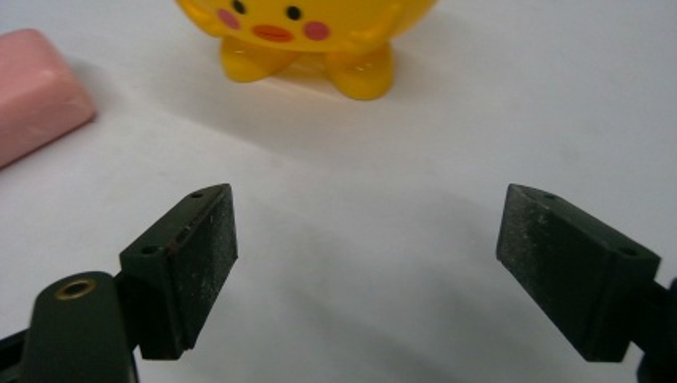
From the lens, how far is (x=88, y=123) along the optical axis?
0.548ft

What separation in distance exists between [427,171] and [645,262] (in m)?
0.09

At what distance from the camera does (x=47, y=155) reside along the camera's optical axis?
0.518 ft

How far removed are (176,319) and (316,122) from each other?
0.11m

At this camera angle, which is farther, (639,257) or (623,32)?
(623,32)

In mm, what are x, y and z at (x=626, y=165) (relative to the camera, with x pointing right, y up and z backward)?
(117, 11, -139)

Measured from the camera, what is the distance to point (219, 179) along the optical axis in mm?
146

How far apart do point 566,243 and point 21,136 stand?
7.95 inches

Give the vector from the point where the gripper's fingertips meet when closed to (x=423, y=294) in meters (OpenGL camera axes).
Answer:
(0.020, -0.029, -0.005)

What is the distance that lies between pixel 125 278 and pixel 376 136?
0.370ft

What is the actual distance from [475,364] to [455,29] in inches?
6.48

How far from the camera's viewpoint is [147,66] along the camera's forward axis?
18.6cm

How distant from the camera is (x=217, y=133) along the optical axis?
0.520ft

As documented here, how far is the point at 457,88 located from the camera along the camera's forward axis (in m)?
0.17

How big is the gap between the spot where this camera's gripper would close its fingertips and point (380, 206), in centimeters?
2.4

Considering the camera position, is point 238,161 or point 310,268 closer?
point 310,268

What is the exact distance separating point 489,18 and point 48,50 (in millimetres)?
221

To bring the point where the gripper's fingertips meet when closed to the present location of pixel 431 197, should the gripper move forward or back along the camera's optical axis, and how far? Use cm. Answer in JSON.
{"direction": "forward", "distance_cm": 2.4}

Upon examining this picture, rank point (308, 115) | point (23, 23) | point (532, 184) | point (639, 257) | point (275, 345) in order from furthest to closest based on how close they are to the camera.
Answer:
point (23, 23), point (308, 115), point (532, 184), point (275, 345), point (639, 257)

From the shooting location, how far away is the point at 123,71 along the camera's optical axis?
18.5 centimetres

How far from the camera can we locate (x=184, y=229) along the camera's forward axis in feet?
0.23

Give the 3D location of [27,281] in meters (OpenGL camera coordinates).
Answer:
(-0.114, -0.033, -0.127)

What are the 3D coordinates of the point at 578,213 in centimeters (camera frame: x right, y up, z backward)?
(5.3, -0.5, -7.6)

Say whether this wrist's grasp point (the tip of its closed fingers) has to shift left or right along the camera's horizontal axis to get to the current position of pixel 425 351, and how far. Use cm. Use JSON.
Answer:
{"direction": "right", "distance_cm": 1.9}

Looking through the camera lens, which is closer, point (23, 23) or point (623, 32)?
point (623, 32)

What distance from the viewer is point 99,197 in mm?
145

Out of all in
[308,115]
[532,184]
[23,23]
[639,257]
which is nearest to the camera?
[639,257]
